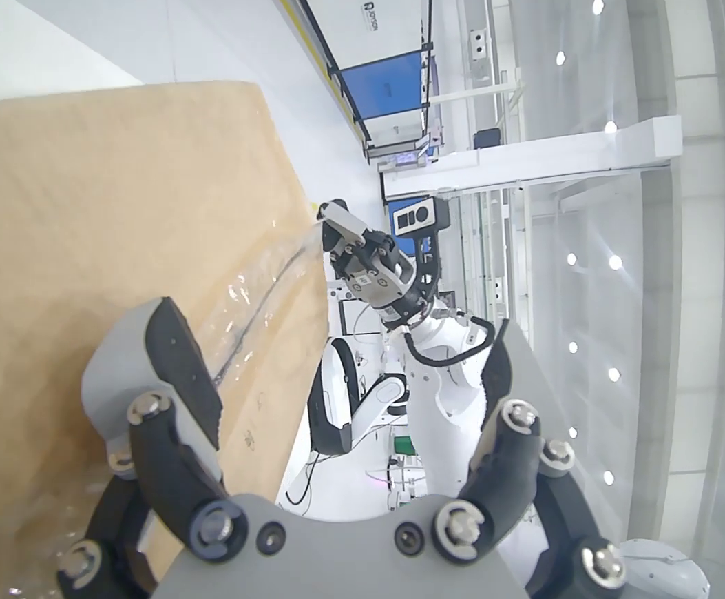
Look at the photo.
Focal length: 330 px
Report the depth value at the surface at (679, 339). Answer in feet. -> Approximately 16.4 ft.
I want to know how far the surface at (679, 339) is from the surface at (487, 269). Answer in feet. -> Approximately 11.0 ft.
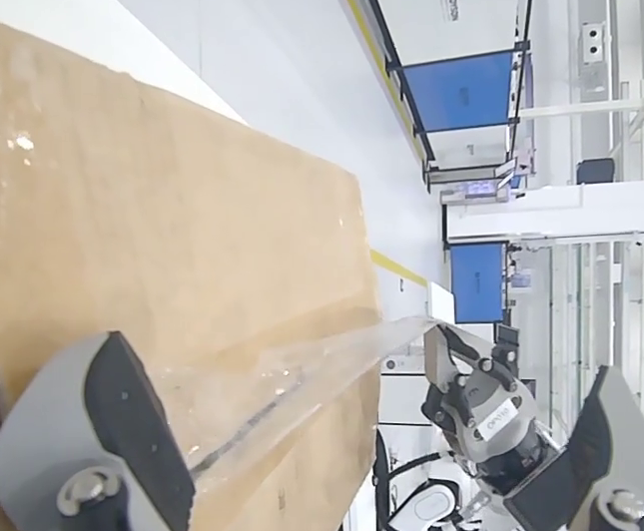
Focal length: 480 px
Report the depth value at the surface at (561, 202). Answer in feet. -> Approximately 20.5 ft.
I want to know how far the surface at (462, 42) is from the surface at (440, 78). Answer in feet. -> Approximately 1.6 ft.
